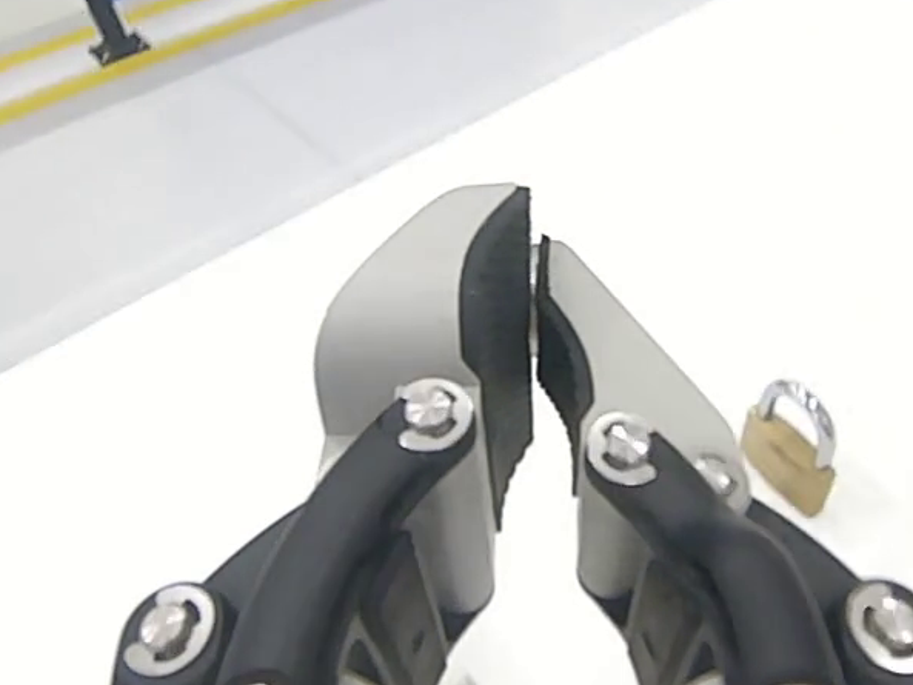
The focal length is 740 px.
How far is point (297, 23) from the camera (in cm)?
196.3
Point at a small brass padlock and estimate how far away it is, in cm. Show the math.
Location: (798, 465)
Opposite edges: (758, 405), (834, 481)
Apparent size = √((834 − 758)² + (481 − 405)²) = 107 px
Real size ≈ 4.3 cm
Depth = focal length × real size / apparent size = 740 × 4.3 / 107 = 29.7 cm
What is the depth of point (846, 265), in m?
0.431
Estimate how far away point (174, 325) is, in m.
0.412
